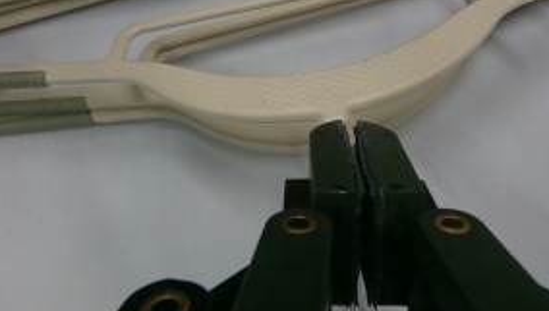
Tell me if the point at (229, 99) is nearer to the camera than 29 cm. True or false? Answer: true
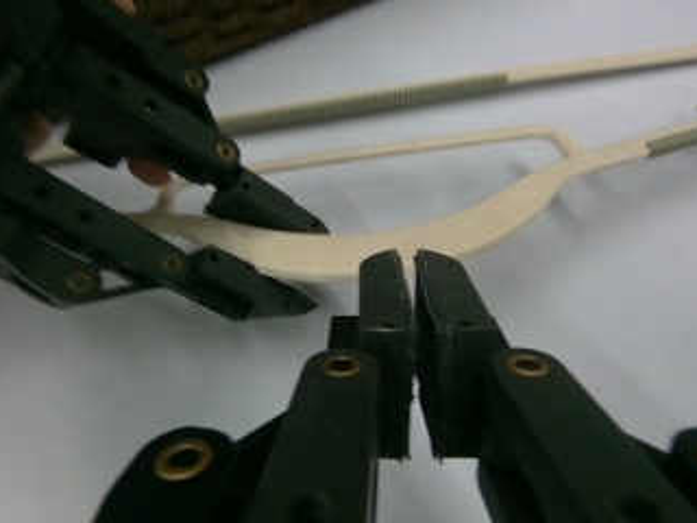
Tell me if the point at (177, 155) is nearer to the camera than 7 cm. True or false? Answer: false
